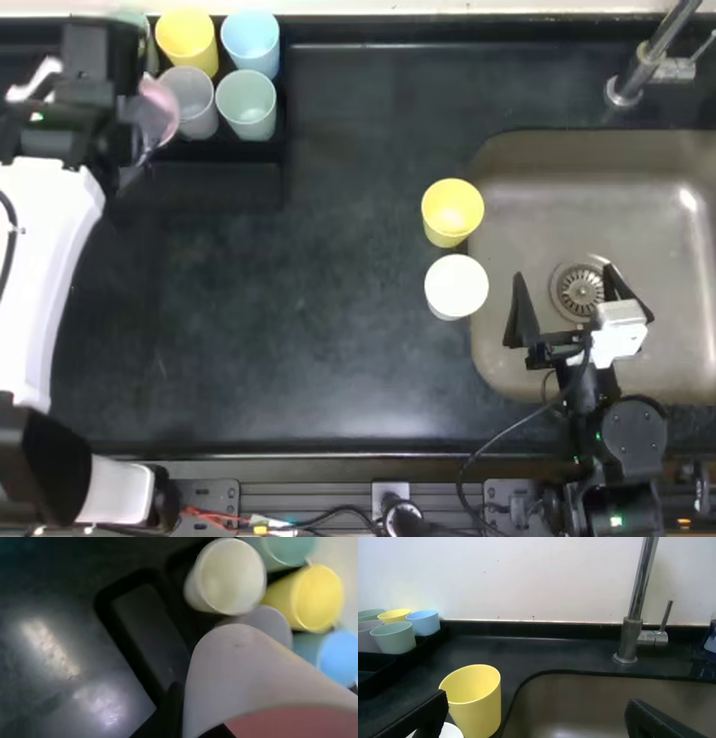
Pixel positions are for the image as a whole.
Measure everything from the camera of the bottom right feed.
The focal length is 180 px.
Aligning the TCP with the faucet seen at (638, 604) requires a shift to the right.
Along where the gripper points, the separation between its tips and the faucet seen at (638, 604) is 26.7 cm.
